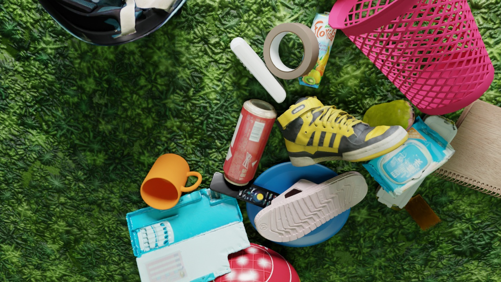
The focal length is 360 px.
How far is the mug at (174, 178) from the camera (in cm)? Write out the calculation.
Edges: (186, 161), (147, 204)
Actual span across the view ≈ 11.9 cm
Span in the image = √((186 - 147)² + (204 - 161)²) = 58 px
Distance = focal length × actual span / span in the image = 360 × 11.9 / 58 = 73.9 cm
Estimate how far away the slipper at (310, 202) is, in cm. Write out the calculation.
Edges: (259, 234), (360, 173)
Actual span across the view ≈ 23.9 cm
Span in the image = √((360 - 259)² + (234 - 173)²) = 118 px
Distance = focal length × actual span / span in the image = 360 × 23.9 / 118 = 72.9 cm
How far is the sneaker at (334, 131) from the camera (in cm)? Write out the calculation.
Edges: (284, 140), (405, 130)
Actual span across the view ≈ 21.3 cm
Span in the image = √((405 - 284)² + (140 - 130)²) = 121 px
Distance = focal length × actual span / span in the image = 360 × 21.3 / 121 = 63.4 cm
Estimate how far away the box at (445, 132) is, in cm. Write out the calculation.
Edges: (446, 118), (387, 206)
Actual span across the view ≈ 21.2 cm
Span in the image = √((446 - 387)² + (206 - 118)²) = 106 px
Distance = focal length × actual span / span in the image = 360 × 21.2 / 106 = 72.0 cm
